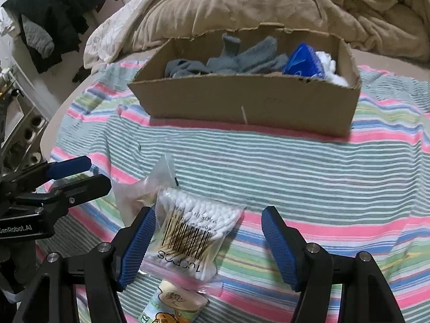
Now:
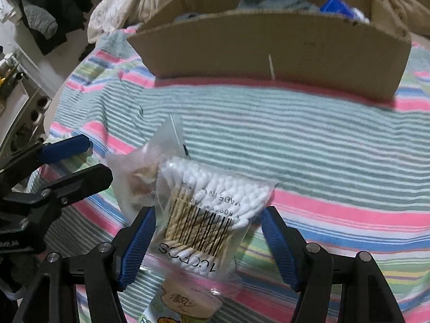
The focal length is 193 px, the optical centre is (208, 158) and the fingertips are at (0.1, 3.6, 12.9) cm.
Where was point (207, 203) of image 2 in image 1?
[193, 221]
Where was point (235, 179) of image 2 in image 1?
[213, 204]
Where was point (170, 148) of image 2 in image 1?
[165, 181]
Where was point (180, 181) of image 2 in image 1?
[173, 206]
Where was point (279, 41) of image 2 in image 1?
[249, 96]
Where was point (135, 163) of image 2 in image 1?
[138, 192]
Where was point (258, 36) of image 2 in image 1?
[232, 92]
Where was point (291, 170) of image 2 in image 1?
[256, 196]
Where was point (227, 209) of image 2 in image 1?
[207, 225]
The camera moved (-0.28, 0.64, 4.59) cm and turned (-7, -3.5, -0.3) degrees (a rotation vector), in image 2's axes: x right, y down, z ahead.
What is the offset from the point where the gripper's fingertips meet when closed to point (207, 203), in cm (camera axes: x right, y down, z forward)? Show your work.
Same point in image 1: (193, 221)
Lens distortion: small
Without the rotation = (193, 221) rotated by (7, 3.5, 0.3) degrees = (205, 196)
Parallax in y = 196 − 203 = -7 px, too small to triangulate
Depth by eye ≈ 11.0 cm
Right of the camera = (x − centre x) × depth ÷ focal length = (207 − 208) × 11.0 ÷ 193 = -0.1 cm
Down from the camera = (y − centre y) × depth ÷ focal length = (203 − 158) × 11.0 ÷ 193 = 2.6 cm
From the fingertips = (right, down, depth) − fingertips = (-0.1, 2.6, 11.0) − (0.1, 3.6, 12.9) = (-0.2, -1.0, -1.9) cm
Is that point where the fingertips would close? maybe
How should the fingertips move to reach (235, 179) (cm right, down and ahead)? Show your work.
Same point in image 1: (213, 204)
Lens distortion: small
Without the rotation = (213, 204) rotated by (7, 3.5, 0.3) degrees = (224, 180)
Parallax in x = 224 − 235 = -11 px
Pixels from centre = 224 − 208 = 16 px
Depth = (focal length × move right − pixels from centre × move ahead) ÷ parallax = (193 × (-0.28) − 16 × 4.59) ÷ (-11) = (-54.04 − 73.44) ÷ (-11) = -127.48 ÷ (-11) = 11.6 cm
Right of the camera = (x − centre x) × depth ÷ focal length = (235 − 208) × 11.6 ÷ 193 = 1.6 cm
Down from the camera = (y − centre y) × depth ÷ focal length = (179 − 158) × 11.6 ÷ 193 = 1.3 cm
From the fingertips = (right, down, depth) − fingertips = (1.6, 1.3, 11.6) − (0.1, 3.6, 12.9) = (1.5, -2.3, -1.3) cm
Is that point where the fingertips would close? no
